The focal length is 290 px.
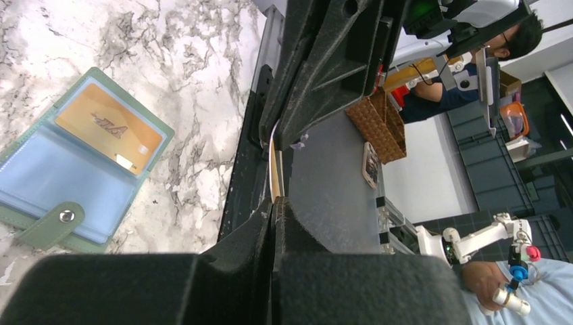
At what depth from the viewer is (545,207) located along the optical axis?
2.122m

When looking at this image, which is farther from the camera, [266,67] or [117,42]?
[266,67]

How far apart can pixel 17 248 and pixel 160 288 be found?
27.4 cm

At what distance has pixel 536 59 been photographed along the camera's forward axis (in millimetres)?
2481

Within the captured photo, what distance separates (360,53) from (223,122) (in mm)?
303

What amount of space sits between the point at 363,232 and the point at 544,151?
2533mm

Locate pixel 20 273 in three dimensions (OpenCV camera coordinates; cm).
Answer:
(-20.2, 8.1, 21.8)

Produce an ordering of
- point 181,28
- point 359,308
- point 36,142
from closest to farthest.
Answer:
point 359,308 < point 36,142 < point 181,28

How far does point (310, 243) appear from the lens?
0.086 meters

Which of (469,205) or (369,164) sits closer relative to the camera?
(369,164)

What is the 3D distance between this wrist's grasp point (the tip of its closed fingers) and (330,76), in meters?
0.083

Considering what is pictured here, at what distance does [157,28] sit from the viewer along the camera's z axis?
0.400 meters

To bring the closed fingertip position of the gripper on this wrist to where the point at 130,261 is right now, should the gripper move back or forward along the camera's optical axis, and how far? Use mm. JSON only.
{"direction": "back", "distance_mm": 116}

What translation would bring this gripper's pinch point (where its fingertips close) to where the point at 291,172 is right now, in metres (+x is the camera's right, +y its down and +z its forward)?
(0.012, -0.007, 0.401)

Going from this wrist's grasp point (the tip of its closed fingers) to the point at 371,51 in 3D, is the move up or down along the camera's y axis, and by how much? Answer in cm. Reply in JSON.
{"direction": "up", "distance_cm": 8.9}

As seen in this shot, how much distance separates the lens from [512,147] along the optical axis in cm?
222.6

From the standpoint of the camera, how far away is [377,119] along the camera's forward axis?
868mm

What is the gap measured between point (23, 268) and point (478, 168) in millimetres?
2645

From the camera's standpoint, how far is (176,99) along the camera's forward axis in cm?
38.9

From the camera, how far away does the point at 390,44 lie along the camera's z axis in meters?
0.184

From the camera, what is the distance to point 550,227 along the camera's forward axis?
77.42 inches

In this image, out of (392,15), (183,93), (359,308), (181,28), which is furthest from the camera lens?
(181,28)

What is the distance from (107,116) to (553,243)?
2.589 meters

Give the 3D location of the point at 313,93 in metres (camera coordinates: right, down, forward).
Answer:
(0.014, -0.042, 0.170)

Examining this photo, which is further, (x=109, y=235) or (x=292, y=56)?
(x=109, y=235)

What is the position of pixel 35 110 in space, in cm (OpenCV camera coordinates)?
(-22.6, -4.9, 25.7)

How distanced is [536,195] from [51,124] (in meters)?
2.829
